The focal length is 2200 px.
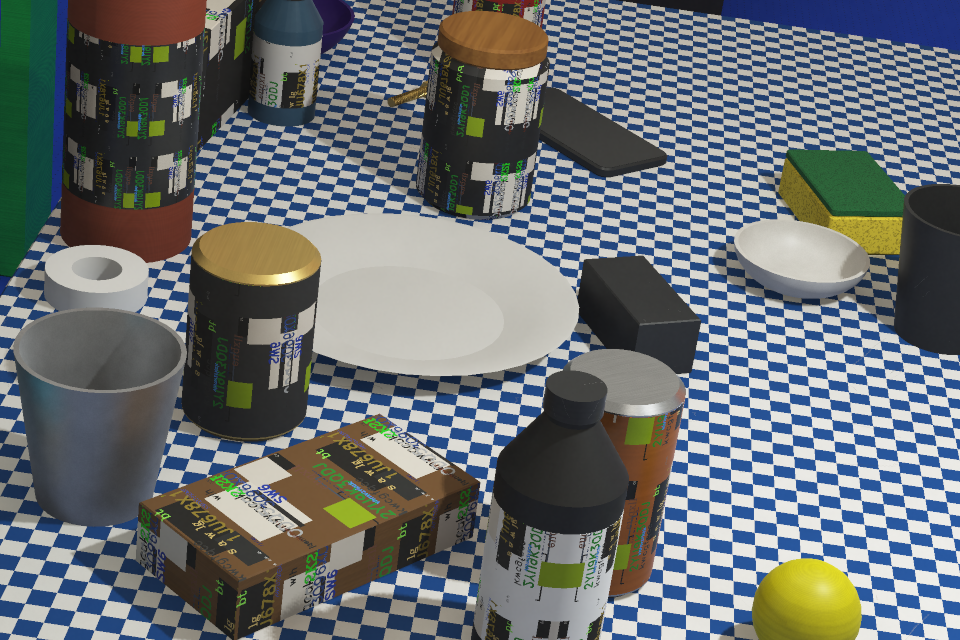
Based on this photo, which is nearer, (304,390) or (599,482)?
(599,482)

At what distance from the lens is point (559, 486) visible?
1057 mm

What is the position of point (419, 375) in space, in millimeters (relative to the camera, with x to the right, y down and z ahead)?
(-38, 35, 1372)

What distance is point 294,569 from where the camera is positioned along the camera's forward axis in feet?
3.679

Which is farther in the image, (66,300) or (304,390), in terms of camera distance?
(66,300)

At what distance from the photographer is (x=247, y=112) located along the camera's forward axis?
1695 millimetres

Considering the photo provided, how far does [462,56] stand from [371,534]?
474mm

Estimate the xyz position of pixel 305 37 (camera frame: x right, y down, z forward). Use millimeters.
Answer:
(-131, -212, 1650)

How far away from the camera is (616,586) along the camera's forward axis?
117.8 centimetres

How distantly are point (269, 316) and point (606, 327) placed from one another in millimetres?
277

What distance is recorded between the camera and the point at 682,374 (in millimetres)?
1414

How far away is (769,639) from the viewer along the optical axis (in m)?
1.132

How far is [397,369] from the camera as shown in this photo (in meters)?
1.337

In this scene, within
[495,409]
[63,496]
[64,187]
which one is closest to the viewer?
[63,496]

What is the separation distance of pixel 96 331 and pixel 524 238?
43.1 cm

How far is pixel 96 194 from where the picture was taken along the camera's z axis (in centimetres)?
143.3

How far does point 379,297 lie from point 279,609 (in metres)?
0.361

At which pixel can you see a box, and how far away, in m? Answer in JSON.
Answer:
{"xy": [305, 524], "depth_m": 1.145}
